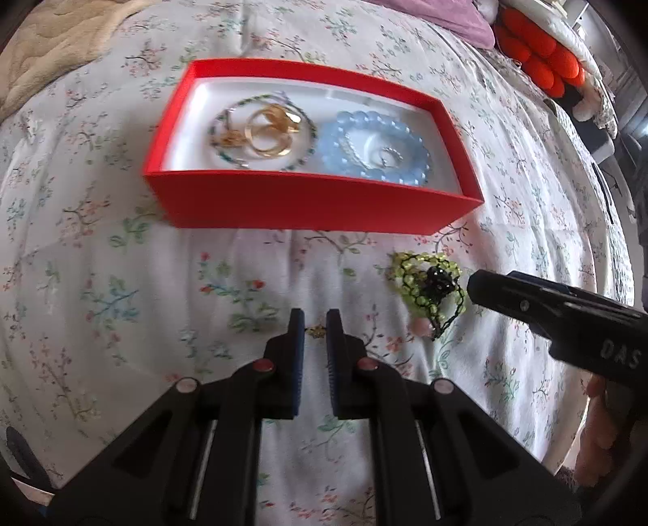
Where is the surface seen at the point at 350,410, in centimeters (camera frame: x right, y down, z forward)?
(1.1, 4.8, 6.5)

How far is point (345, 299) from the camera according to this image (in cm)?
14.1

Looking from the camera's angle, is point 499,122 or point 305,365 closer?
point 305,365

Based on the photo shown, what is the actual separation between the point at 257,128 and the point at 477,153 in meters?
0.227

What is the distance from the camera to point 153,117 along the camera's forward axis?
14.6 cm

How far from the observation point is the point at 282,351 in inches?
3.45

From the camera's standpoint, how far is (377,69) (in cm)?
21.5

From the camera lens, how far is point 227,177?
92 millimetres

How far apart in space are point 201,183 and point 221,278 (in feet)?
0.182

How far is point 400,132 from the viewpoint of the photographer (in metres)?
0.144

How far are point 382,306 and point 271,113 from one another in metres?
0.125

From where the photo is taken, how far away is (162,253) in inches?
4.86

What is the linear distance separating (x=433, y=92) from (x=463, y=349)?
278 mm

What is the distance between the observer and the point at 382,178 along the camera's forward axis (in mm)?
127

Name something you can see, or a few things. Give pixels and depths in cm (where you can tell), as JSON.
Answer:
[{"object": "flowered bedspread", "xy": [121, 283], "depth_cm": 11.1}, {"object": "blue bead bracelet", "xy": [374, 148]}, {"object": "red box", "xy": [307, 210], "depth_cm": 12.6}]

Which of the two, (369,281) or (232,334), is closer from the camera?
(232,334)

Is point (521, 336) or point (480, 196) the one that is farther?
point (521, 336)

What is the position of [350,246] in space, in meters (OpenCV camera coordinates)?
(0.022, -0.005, 0.152)
